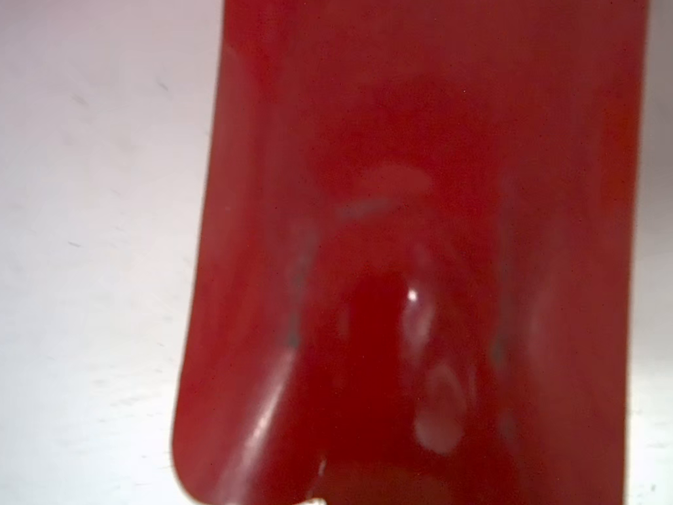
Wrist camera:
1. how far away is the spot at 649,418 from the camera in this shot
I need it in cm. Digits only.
13.2
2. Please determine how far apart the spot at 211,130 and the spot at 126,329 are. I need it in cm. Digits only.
8.3
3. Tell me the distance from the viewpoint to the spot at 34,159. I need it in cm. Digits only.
19.4
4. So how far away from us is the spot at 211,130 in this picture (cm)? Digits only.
17.0
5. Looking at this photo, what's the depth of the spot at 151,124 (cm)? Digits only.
17.7
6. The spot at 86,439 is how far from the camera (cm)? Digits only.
20.1
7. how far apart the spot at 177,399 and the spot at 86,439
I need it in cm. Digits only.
5.1
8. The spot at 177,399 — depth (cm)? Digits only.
18.4
